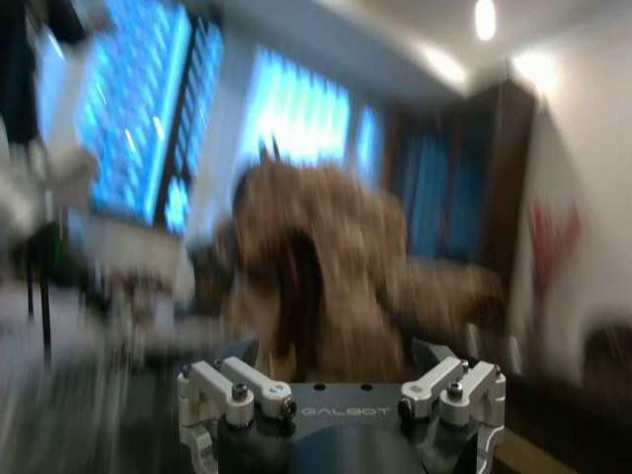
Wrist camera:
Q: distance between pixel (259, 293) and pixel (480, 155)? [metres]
2.51 metres
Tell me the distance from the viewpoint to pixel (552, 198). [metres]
2.55 metres
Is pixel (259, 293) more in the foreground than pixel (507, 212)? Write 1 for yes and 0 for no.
1
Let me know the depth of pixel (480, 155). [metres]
2.84 metres
